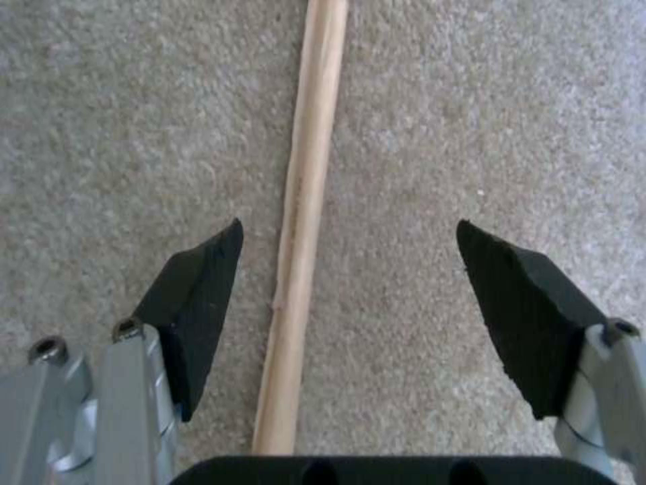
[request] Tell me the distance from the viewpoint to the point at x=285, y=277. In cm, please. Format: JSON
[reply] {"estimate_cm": 13.9}
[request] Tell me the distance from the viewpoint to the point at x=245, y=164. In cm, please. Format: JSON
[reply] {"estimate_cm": 13.5}
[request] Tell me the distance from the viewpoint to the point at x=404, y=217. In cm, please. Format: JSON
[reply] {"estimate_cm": 15.4}
